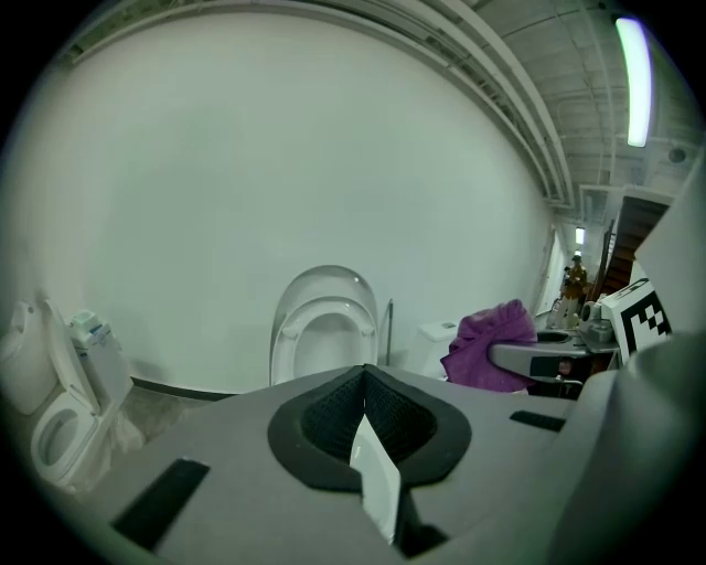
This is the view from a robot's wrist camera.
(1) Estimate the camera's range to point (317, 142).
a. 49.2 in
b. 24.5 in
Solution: b. 24.5 in
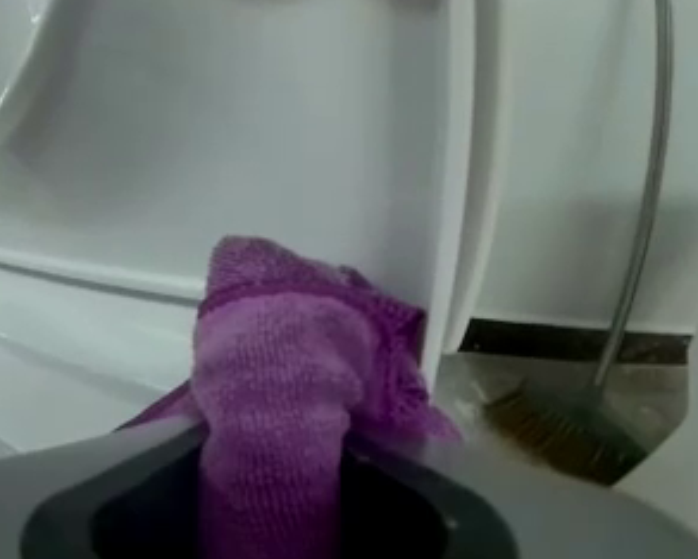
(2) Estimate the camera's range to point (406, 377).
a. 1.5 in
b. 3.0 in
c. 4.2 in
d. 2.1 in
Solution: c. 4.2 in
